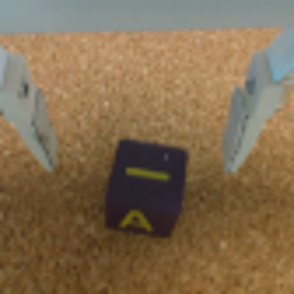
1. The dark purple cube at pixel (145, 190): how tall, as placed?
0.036 metres
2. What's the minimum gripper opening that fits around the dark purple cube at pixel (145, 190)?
0.033 metres
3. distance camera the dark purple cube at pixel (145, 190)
0.165 metres
